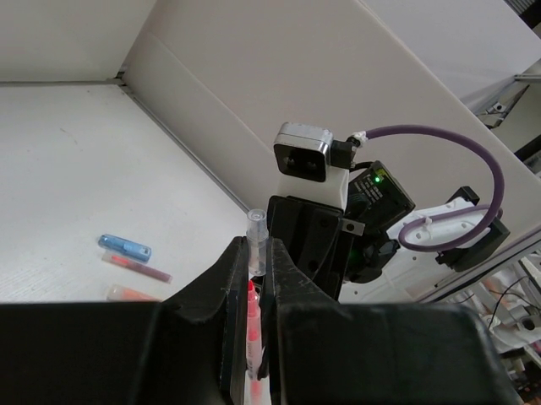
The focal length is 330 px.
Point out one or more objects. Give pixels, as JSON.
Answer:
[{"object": "clear plastic cap", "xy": [256, 229]}]

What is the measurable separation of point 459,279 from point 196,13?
94.5 centimetres

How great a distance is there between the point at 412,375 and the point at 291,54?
0.84m

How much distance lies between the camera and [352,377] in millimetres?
30

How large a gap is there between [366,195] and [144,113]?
29.13 inches

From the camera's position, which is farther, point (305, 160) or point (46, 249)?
point (46, 249)

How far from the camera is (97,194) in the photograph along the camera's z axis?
1.944 feet

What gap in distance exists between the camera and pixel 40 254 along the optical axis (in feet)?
1.50

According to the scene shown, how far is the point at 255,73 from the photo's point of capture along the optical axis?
818 mm

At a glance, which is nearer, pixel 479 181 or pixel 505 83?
pixel 479 181

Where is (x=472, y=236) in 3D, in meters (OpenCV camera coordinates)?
(0.268, 0.039, 0.439)

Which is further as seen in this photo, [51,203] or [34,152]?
[34,152]

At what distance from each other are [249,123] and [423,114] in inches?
16.52

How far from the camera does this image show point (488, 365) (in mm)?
31

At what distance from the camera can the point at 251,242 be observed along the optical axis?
13.6 cm

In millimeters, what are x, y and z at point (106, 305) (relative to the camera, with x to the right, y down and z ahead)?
(-17, 10, 34)

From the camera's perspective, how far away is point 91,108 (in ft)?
2.42

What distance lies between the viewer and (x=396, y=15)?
150.4 cm
